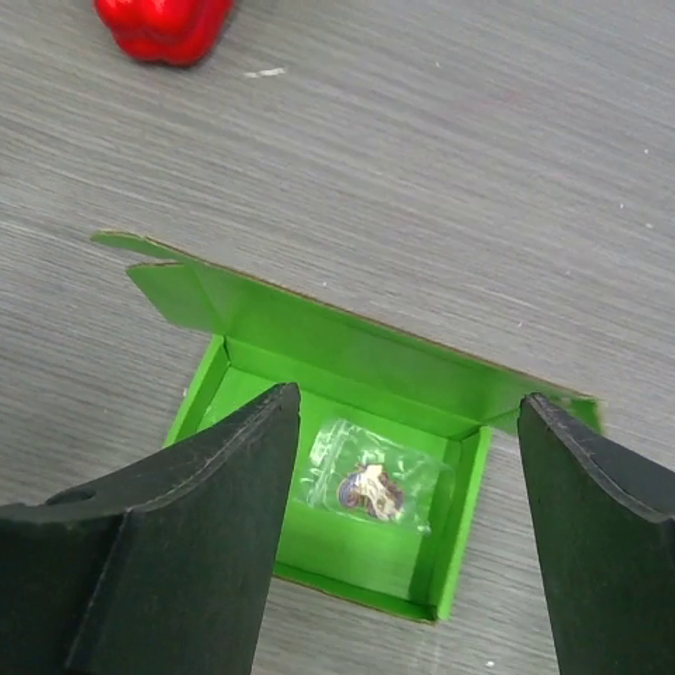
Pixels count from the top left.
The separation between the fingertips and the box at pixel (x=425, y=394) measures 66 mm.
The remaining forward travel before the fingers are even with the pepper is 219 mm.
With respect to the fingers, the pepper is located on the left.
